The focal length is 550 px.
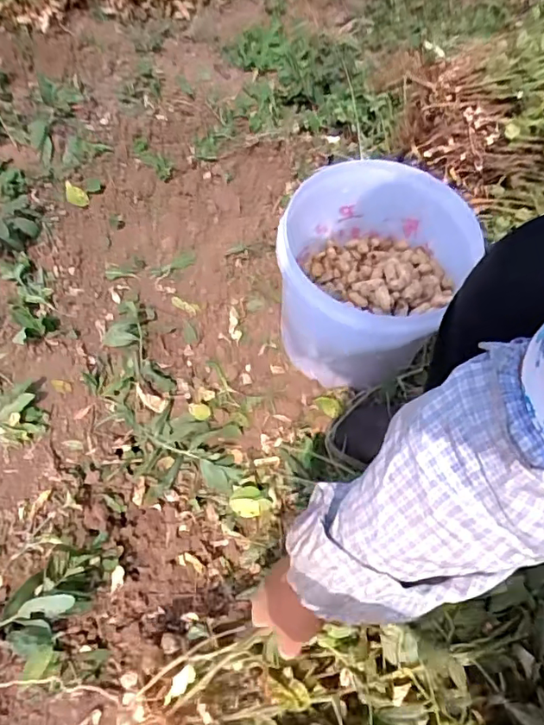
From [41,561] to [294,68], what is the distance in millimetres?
1055

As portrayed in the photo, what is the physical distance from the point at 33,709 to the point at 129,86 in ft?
3.594

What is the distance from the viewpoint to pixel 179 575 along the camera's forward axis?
65.0 centimetres

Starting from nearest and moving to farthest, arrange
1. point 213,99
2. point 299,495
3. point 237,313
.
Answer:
point 299,495
point 237,313
point 213,99

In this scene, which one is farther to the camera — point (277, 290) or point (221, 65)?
point (221, 65)

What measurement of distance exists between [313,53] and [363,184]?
24.59 inches

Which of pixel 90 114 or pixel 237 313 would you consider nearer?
pixel 237 313

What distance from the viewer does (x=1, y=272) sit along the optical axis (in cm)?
84.6

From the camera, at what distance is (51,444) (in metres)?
0.737

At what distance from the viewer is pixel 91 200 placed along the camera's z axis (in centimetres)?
94.2

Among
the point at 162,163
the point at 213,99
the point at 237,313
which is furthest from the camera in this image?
the point at 213,99

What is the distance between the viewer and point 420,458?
32.6 cm

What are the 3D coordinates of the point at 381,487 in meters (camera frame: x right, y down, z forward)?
(0.071, 0.081, 0.358)

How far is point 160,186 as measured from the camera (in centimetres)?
98.0

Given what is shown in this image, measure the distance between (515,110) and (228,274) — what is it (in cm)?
49.2

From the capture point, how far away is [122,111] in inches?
42.91

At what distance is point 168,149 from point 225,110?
0.519ft

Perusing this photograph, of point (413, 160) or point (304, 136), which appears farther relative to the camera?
point (304, 136)

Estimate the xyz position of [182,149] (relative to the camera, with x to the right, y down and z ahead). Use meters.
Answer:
(-0.174, -0.414, 1.068)

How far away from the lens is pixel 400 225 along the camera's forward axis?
2.630ft

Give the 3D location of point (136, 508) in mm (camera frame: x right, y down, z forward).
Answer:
(-172, 186, 696)

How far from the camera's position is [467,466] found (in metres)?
0.306

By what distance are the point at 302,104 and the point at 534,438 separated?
1024mm
